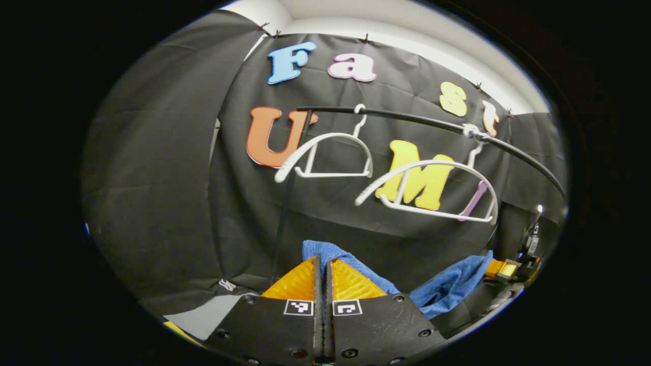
Q1. Depth of the spot at pixel x=443, y=134 from the viewer? (Unit: millimeters)
A1. 548 mm

Q2. From where the camera is, is the spot at pixel x=230, y=290 the more distant one compared to the spot at pixel x=202, y=218? (Y/N)
A2. Y

Q3. what depth is the spot at pixel x=274, y=68 at
(Unit: millimeters)
A3. 521 mm

Q4. what depth is the spot at pixel x=222, y=131 at
(Unit: millimeters)
A4. 594 mm

Q5. Let me know the depth of the spot at pixel x=214, y=136. (Unit: millimeters)
A5. 592 mm

Q6. depth from camera for the spot at pixel x=288, y=123
(Unit: millimeters)
A6. 617 mm

